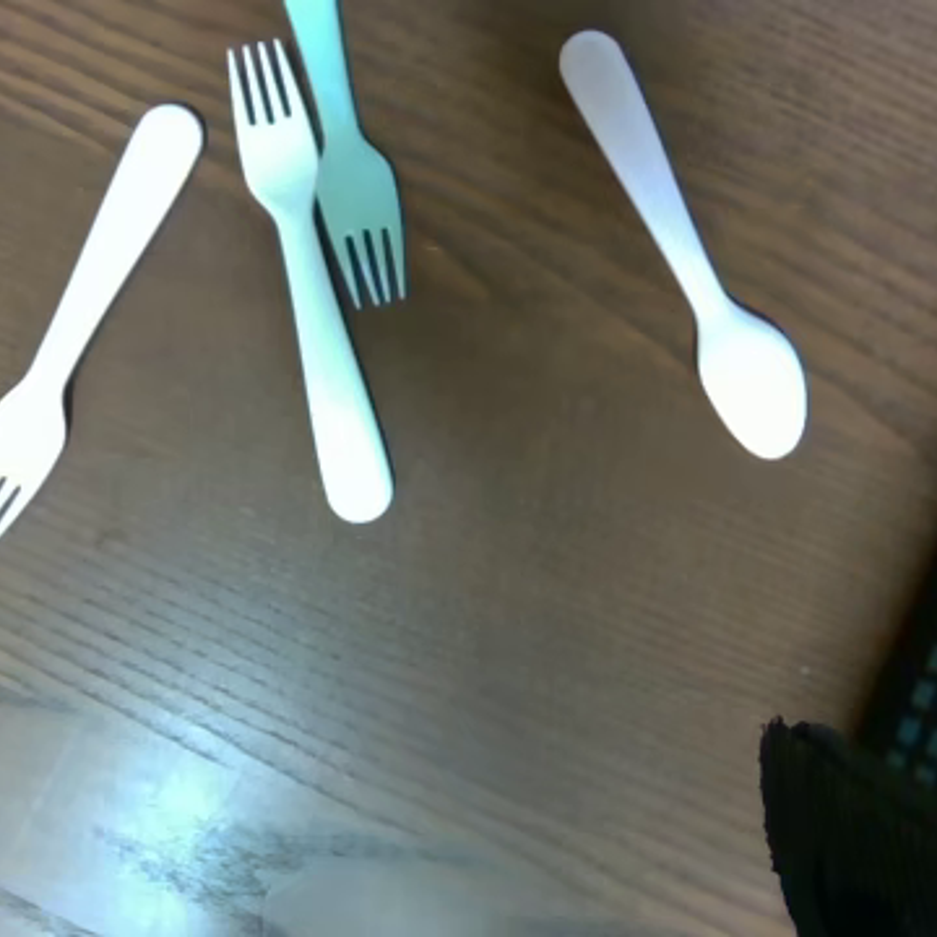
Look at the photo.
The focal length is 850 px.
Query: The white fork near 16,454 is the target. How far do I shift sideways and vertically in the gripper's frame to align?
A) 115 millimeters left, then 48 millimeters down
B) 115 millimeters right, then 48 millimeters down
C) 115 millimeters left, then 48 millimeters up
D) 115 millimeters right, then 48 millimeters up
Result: A)
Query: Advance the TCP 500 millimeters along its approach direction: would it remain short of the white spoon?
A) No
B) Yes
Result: A)
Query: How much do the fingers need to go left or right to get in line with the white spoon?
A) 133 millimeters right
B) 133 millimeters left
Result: A)
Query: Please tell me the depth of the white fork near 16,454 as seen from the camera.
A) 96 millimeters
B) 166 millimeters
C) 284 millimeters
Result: C)
